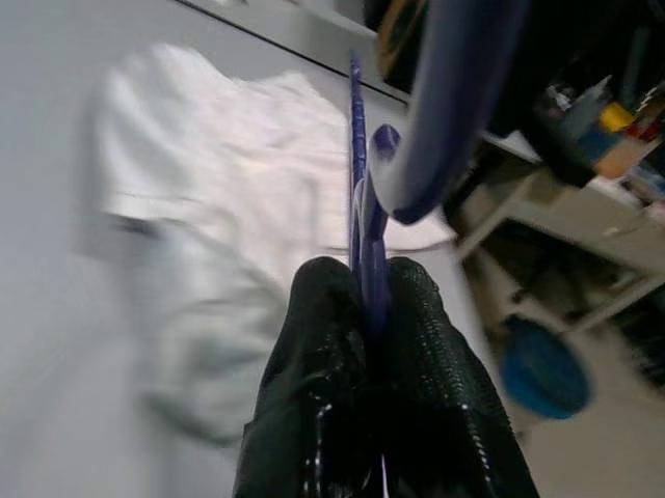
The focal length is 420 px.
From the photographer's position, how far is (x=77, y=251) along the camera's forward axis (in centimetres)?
24.0

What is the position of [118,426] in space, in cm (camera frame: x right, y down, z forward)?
(-10.0, 8.6, 19.6)

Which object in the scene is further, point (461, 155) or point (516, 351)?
point (516, 351)

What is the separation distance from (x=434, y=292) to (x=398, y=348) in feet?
0.055

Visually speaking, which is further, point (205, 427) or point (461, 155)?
point (205, 427)

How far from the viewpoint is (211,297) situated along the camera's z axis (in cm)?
26.3

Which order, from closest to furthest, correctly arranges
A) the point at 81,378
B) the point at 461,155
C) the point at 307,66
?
the point at 461,155 < the point at 81,378 < the point at 307,66

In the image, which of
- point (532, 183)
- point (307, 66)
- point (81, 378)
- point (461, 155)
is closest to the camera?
point (461, 155)

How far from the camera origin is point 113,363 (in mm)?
213

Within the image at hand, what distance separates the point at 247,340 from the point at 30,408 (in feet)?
0.355

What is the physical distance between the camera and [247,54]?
1.700 ft

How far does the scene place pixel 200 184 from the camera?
32.0 centimetres

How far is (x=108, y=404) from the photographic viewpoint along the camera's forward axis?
0.200 meters

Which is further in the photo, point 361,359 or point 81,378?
point 81,378

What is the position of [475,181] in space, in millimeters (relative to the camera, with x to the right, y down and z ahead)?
(290, -129, 843)

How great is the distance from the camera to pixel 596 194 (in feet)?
2.618

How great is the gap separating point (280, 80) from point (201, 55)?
0.094 meters

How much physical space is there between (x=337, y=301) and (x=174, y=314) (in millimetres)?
199

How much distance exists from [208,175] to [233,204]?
3.3 centimetres

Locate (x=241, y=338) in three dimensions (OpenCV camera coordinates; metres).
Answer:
(-0.054, 0.057, 0.252)

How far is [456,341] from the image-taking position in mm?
65

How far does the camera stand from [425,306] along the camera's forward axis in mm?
70

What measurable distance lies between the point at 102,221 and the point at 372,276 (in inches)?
9.35
